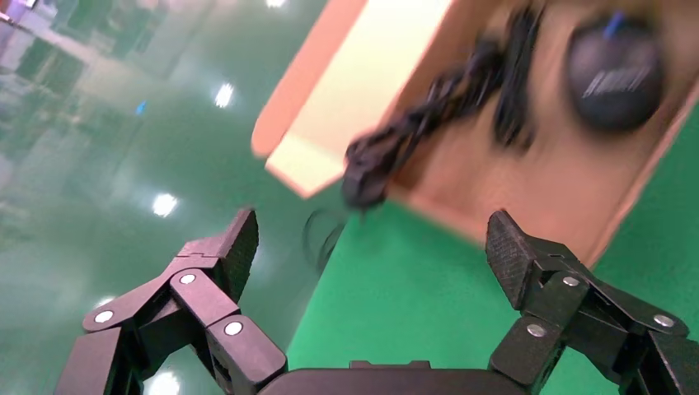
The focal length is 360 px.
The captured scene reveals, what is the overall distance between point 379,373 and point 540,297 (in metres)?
0.05

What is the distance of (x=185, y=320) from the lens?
0.10 metres

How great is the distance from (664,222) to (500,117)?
0.422 feet

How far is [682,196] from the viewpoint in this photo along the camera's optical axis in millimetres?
227

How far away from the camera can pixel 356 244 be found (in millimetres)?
340

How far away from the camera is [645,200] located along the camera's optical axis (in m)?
0.23

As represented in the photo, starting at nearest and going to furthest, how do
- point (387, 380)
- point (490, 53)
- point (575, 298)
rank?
1. point (387, 380)
2. point (575, 298)
3. point (490, 53)

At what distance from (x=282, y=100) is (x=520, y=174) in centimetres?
31.5

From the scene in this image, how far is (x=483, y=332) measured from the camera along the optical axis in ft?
0.87

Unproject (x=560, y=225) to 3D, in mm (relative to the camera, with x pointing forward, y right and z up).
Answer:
(250, 148, -17)

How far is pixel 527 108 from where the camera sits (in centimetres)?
27.9

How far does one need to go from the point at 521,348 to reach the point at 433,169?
0.24 m

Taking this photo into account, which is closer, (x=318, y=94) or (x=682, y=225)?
(x=682, y=225)

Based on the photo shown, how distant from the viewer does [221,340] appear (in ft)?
0.27

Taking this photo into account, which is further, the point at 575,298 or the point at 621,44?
the point at 621,44

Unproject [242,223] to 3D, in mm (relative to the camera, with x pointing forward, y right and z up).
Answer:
(138, -41, -8)

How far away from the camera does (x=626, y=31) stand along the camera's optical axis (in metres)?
0.23

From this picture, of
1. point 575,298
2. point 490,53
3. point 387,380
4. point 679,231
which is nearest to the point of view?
point 387,380

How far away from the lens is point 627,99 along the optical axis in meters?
0.22

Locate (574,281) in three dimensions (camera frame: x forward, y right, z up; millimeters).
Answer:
(103, 65, -23)

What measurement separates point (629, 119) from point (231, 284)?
25.5cm

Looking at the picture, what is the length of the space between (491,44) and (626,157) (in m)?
0.14

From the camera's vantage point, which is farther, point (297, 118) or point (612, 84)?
point (297, 118)
